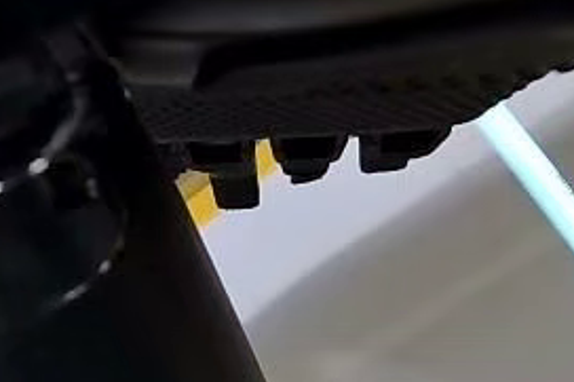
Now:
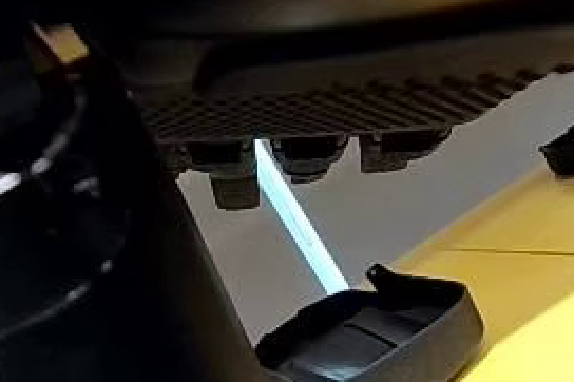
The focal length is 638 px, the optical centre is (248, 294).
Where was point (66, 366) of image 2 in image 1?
on the gripper
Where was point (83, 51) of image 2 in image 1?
on the gripper
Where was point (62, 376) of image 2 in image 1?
on the gripper
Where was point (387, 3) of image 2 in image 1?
on the gripper
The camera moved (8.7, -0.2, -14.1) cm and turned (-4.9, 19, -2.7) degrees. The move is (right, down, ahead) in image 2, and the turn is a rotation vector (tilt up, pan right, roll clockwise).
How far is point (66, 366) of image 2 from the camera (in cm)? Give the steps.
Same point in image 1: it moves with the camera, so can't triangulate
Depth ≈ 5.8 cm
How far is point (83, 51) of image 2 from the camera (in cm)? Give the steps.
Same point in image 1: it moves with the camera, so can't triangulate
Depth ≈ 5.8 cm
